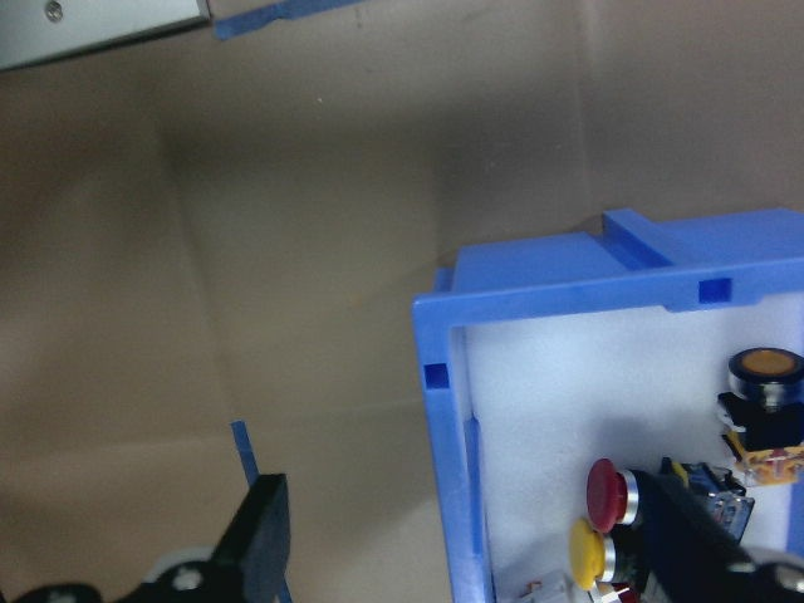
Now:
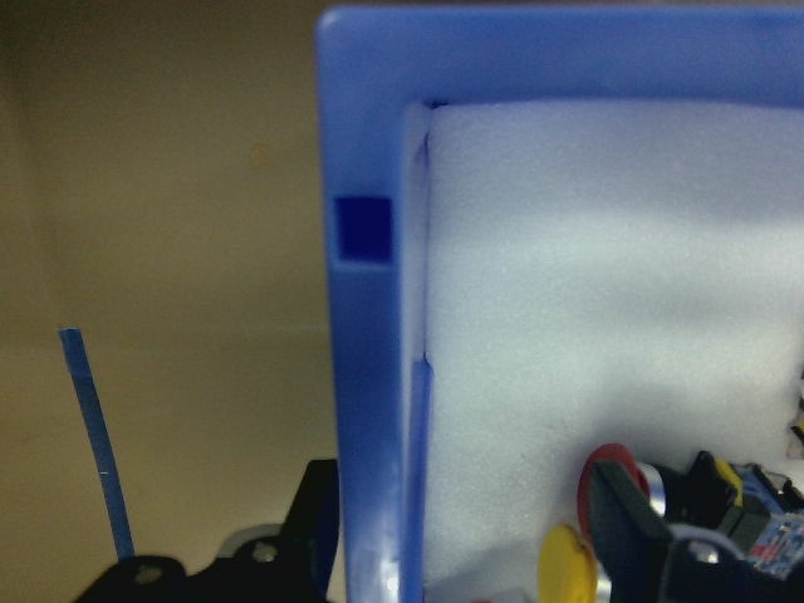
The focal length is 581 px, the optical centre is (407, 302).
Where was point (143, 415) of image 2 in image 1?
[288, 474]
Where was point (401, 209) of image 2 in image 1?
[451, 365]
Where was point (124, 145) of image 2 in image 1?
[269, 302]
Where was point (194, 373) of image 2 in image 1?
[320, 442]
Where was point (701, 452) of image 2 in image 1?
[664, 458]
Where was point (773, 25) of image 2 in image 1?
[582, 289]
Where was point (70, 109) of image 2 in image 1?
[235, 286]
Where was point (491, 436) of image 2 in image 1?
[524, 463]
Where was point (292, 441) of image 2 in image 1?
[390, 481]
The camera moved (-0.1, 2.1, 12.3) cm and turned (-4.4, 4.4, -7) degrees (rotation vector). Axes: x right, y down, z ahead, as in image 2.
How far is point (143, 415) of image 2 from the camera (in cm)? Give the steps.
Match in image 1: (288, 474)
Lens distortion: small
Without the rotation = (288, 474) rotated by (4.4, -4.4, 7) degrees = (226, 411)
Parallax in x = 226 - 143 = 83 px
Pixels from centre = 226 - 407 = -181 px
Depth = (focal length × move right - pixels from centre × move ahead) / parallax = (581 × (-0.1) - (-181) × 12.3) / 83 = (-58.1 - (-2226.3)) / 83 = 2168.2 / 83 = 26.1 cm
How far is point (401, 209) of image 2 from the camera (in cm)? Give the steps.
Match in image 1: (451, 365)
Lens distortion: small
Without the rotation = (451, 365) rotated by (4.4, -4.4, 7) degrees = (401, 322)
Parallax in y = 322 - 209 = 113 px
Pixels from centre = 322 - 302 = 20 px
Depth = (focal length × move down - pixels from centre × move ahead) / parallax = (581 × 2.1 - 20 × 12.3) / 113 = (1220.1 - 246) / 113 = 974.1 / 113 = 8.6 cm
